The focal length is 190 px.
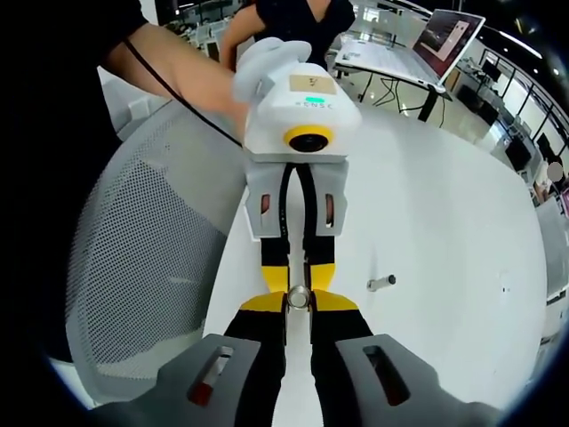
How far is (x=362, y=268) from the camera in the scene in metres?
0.235

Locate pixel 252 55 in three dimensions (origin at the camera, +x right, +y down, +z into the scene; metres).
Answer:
(-0.023, -0.088, 0.079)

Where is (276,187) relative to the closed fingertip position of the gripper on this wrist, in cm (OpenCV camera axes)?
(-1.6, -7.9, 1.7)

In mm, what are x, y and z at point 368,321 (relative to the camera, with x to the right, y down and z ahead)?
(98, 145, 199)

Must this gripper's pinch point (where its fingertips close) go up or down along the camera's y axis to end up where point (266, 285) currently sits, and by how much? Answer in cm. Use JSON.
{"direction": "down", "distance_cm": 3.4}

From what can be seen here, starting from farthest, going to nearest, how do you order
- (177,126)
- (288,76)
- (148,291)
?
(177,126)
(148,291)
(288,76)

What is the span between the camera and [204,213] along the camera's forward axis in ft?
0.820

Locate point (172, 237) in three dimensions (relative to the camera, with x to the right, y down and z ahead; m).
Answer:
(-0.153, 0.035, 0.203)

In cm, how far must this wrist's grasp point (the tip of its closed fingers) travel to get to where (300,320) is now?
10.7

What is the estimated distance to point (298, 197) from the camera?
0.288 m

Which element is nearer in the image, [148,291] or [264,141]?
[264,141]

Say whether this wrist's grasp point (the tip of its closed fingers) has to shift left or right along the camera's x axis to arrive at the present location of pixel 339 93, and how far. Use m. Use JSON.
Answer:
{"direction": "right", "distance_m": 0.020}

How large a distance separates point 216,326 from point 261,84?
0.258 meters

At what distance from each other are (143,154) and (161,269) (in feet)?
0.466

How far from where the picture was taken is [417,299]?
0.680ft

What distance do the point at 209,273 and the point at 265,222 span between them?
0.578ft

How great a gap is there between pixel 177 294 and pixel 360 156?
1.257ft

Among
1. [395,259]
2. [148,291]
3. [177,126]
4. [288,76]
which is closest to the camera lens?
[288,76]

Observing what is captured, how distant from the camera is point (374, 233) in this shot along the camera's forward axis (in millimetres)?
260

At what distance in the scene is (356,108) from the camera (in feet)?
0.276

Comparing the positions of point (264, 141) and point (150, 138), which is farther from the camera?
point (150, 138)

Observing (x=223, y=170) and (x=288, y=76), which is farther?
(x=223, y=170)

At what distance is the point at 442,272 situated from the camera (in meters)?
0.223

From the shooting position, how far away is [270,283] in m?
0.139

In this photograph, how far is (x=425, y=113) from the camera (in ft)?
1.562

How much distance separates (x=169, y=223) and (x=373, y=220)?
28.8cm

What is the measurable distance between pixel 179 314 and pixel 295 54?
0.304m
